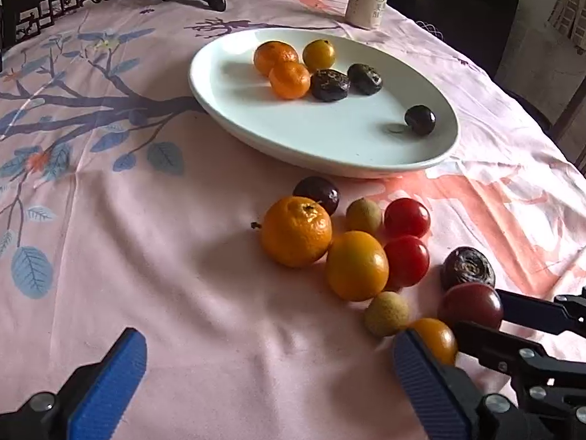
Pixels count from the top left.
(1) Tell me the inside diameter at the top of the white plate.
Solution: 24.6cm
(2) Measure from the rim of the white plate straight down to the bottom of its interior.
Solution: 2.9cm
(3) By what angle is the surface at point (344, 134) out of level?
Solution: 0 degrees
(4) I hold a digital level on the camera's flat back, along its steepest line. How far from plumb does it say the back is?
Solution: 48 degrees
